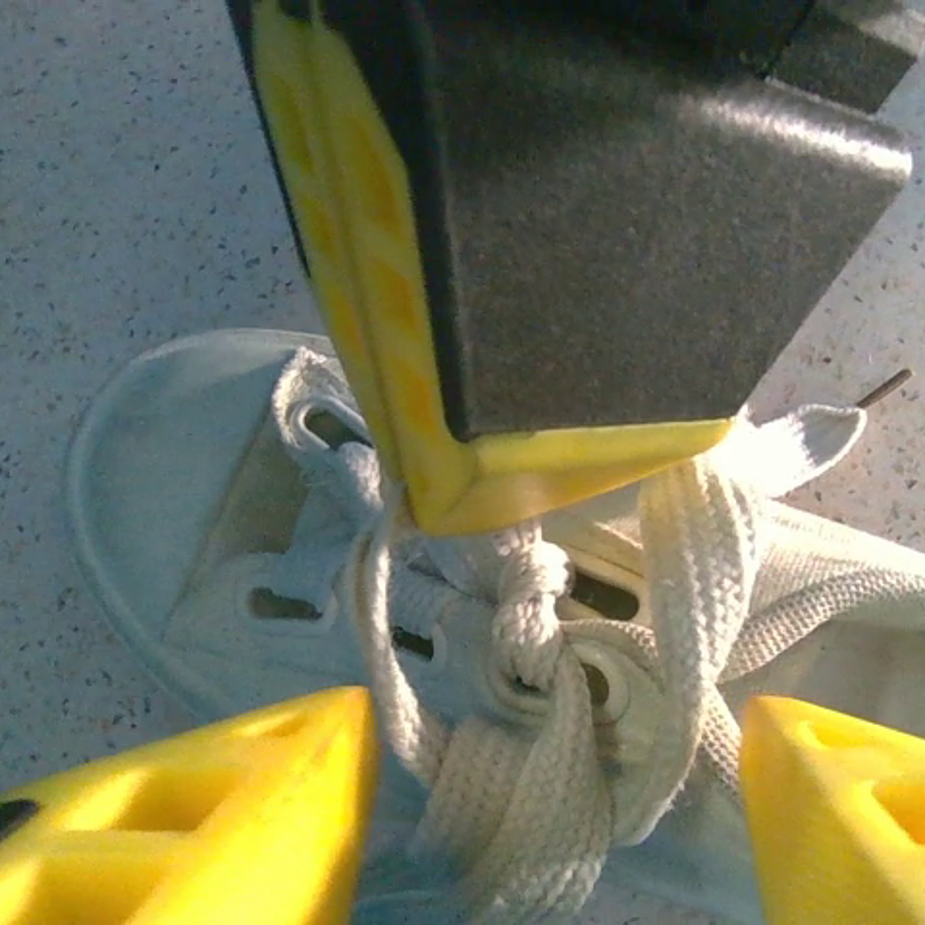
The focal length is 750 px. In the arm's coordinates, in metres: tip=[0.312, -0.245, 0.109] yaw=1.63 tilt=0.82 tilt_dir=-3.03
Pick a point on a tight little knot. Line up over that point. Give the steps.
Tight little knot: pixel (530, 588)
Spot straight below the gripper: (560, 736)
Error right in the image ≈ -0.005 m
Error up in the image ≈ 0.020 m
Image right, in the arm's axes = (cos(yaw), sin(yaw)) = (cos(1.63), sin(1.63)) = (-0.059, 0.998)
Image up, in the arm's axes = (-sin(yaw), cos(yaw)) = (-0.998, -0.059)
Move = error right × image right + error up × image up = -0.005 × (-0.059, 0.998) + 0.020 × (-0.998, -0.059) = (-0.020, -0.006) m
Goal = tip + move = (0.312, -0.245) + (-0.020, -0.006) = (0.292, -0.251) m
Length of the move = √((-0.020)² + (-0.006)²) = 0.021 m
Lined up to begin with (within 0.02 m)? 0.021 ≥ 0.02, so no
